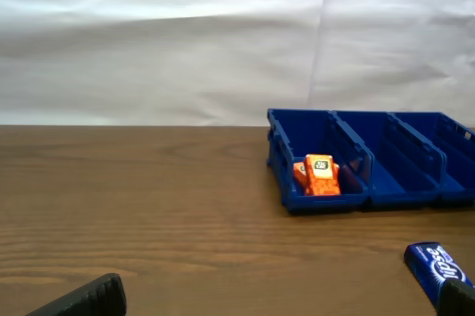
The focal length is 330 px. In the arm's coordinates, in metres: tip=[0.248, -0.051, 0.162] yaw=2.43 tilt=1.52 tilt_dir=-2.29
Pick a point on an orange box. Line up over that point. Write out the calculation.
Orange box: at (323, 175)
Where the gripper would land: below the image
Offset right in the image ≈ 0.053 m
Offset up in the image ≈ 0.292 m
Image right, in the arm's axes = (cos(yaw), sin(yaw)) = (cos(2.43), sin(2.43)) = (-0.757, 0.653)
Image up, in the arm's axes = (-sin(yaw), cos(yaw)) = (-0.653, -0.757)
Move = offset right × image right + offset up × image up = 0.053 × (-0.757, 0.653) + 0.292 × (-0.653, -0.757) = (-0.231, -0.186) m
Target = tip + move = (0.248, -0.051) + (-0.231, -0.186) = (0.017, -0.237) m
Length of the move = √((-0.231)² + (-0.186)²) = 0.297 m
Lined up to begin with (within 0.02 m)? 0.297 ≥ 0.02, so no
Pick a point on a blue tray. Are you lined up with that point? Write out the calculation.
Blue tray: at (412, 157)
Where the gripper would land: below the image
Offset right in the image ≈ 0.181 m
Offset up in the image ≈ 0.353 m
Image right, in the arm's axes = (cos(yaw), sin(yaw)) = (cos(2.43), sin(2.43)) = (-0.757, 0.653)
Image up, in the arm's axes = (-sin(yaw), cos(yaw)) = (-0.653, -0.757)
Move = offset right × image right + offset up × image up = 0.181 × (-0.757, 0.653) + 0.353 × (-0.653, -0.757) = (-0.368, -0.149) m
Target = tip + move = (0.248, -0.051) + (-0.368, -0.149) = (-0.120, -0.200) m
Length of the move = √((-0.368)² + (-0.149)²) = 0.397 m
Lined up (within 0.02 m)? 0.397 ≥ 0.02, so no
